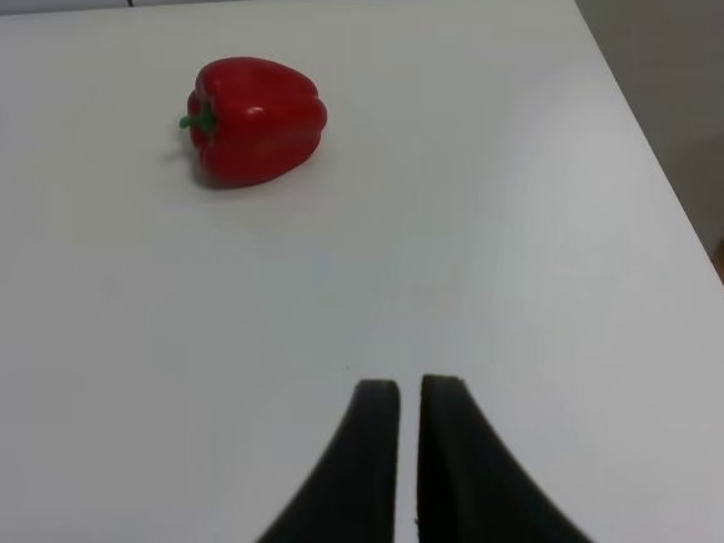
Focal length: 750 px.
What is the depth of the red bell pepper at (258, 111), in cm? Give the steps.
Physical size ≈ 9.0 cm
Edges: (194, 145), (313, 84)
Size in pixels = sqrt((313 - 194)^2 + (145 - 84)^2) = 134 px
Distance from the camera = focal length * physical size / size in pixels = 750 * 9.0 / 134 = 50.4 cm
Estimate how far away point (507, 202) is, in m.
0.52
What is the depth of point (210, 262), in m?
0.48
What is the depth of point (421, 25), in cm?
65.4
